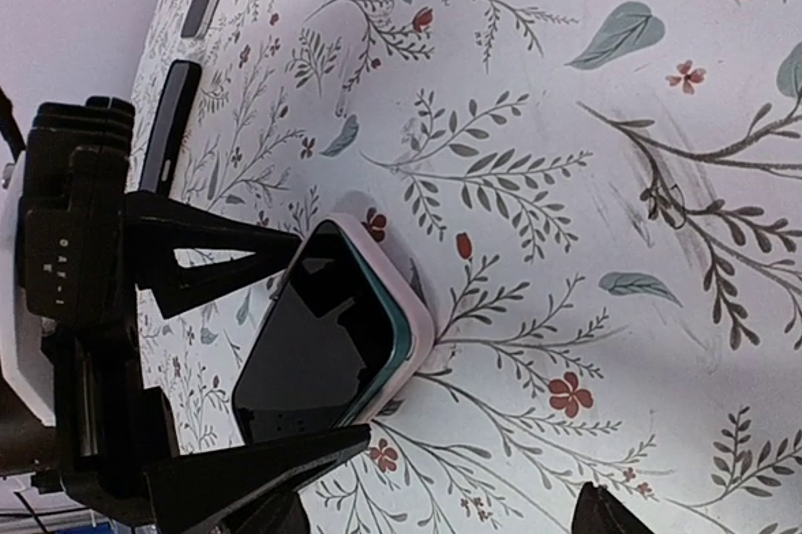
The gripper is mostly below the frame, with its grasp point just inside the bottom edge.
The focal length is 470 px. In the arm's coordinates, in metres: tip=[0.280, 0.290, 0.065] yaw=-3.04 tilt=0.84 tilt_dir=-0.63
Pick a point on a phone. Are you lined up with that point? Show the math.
Phone: pixel (345, 330)
Where the gripper would land if lowered vertically: (554, 452)
Error right in the image ≈ -0.077 m
Error up in the image ≈ 0.040 m
Image right, in the arm's axes = (cos(yaw), sin(yaw)) = (cos(-3.04), sin(-3.04)) = (-0.995, -0.101)
Image up, in the arm's axes = (-sin(yaw), cos(yaw)) = (0.101, -0.995)
Move = error right × image right + error up × image up = -0.077 × (-0.995, -0.101) + 0.040 × (0.101, -0.995) = (0.081, -0.032) m
Target = tip + move = (0.280, 0.290) + (0.081, -0.032) = (0.361, 0.258) m
Distance to move = √(0.081² + (-0.032)²) = 0.087 m
Lined up (within 0.02 m)? 0.087 ≥ 0.02, so no
